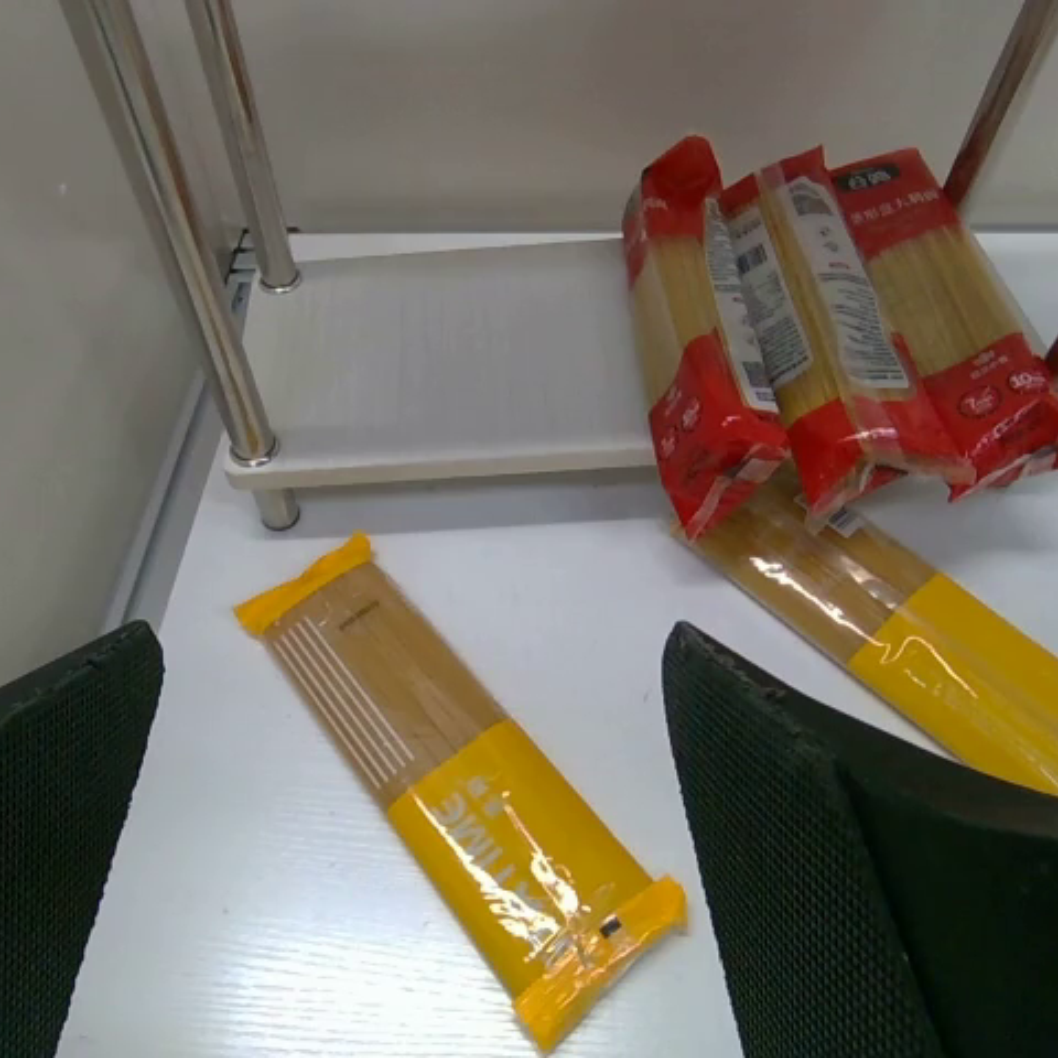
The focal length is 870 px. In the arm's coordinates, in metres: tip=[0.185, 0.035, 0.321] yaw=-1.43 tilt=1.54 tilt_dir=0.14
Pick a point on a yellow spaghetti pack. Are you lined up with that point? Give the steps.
Yellow spaghetti pack: pixel (545, 891)
Spot straight below the gripper: (473, 985)
Gap right in the picture ≈ 0.034 m
Gap up in the picture ≈ 0.035 m
Picture right, in the arm's axes = (cos(yaw), sin(yaw)) = (cos(-1.43), sin(-1.43)) = (0.140, -0.990)
Picture up, in the arm's axes = (-sin(yaw), cos(yaw)) = (0.990, 0.140)
Move = gap right × picture right + gap up × picture up = 0.034 × (0.140, -0.990) + 0.035 × (0.990, 0.140) = (0.039, -0.029) m
New position = tip + move = (0.185, 0.035) + (0.039, -0.029) = (0.224, 0.006) m
Distance to move = √(0.039² + (-0.029)²) = 0.049 m
Lined up (within 0.02 m)? 0.049 ≥ 0.02, so no
